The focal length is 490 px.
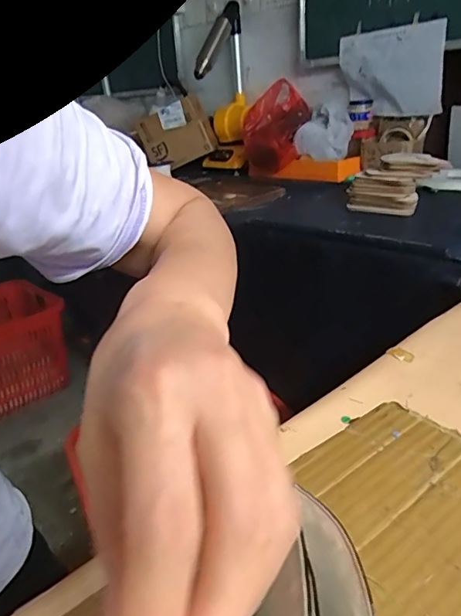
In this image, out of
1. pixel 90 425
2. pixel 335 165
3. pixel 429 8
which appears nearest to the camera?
pixel 90 425

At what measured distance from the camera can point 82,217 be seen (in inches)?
11.16

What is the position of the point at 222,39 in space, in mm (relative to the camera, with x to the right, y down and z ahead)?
(-27, -842, 1554)

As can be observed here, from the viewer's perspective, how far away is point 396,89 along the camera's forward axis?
4.263 ft

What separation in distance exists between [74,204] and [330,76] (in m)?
1.338

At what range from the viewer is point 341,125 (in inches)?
55.27

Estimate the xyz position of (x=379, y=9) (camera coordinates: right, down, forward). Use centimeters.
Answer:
(37.2, -74.4, 124.4)

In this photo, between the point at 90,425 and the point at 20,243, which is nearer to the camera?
the point at 90,425

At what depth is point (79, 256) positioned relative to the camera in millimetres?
324

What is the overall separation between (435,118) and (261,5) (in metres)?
0.688

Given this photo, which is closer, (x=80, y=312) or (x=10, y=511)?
(x=10, y=511)

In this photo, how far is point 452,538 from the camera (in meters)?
0.263

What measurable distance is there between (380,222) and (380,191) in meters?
0.058

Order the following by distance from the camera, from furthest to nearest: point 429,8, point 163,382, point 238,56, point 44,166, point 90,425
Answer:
1. point 238,56
2. point 429,8
3. point 44,166
4. point 90,425
5. point 163,382

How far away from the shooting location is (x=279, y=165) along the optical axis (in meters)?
1.422

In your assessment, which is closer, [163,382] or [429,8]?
[163,382]

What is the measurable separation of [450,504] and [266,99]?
147.1cm

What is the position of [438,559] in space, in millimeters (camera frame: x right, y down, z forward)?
(109, 132, 253)

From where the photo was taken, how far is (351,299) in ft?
2.625

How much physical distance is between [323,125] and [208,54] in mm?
421

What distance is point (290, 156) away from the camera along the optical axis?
142.5 cm

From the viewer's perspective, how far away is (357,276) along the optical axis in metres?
0.799

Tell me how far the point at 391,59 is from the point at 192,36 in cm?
87.4
